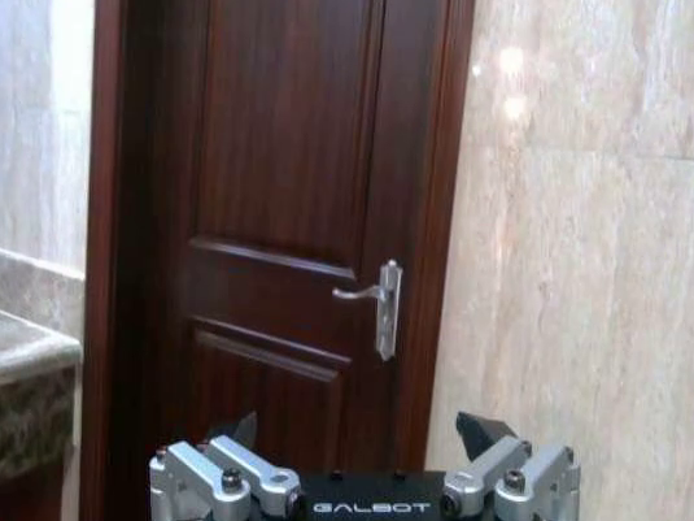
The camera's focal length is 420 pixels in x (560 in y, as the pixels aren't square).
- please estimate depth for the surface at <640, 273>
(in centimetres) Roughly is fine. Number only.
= 62
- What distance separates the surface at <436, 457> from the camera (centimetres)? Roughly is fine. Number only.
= 72
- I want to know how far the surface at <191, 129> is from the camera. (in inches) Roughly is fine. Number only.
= 39
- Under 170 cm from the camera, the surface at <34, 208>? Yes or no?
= yes
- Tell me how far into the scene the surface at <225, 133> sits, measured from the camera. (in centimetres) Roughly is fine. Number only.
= 97
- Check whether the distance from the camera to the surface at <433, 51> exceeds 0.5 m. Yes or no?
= yes
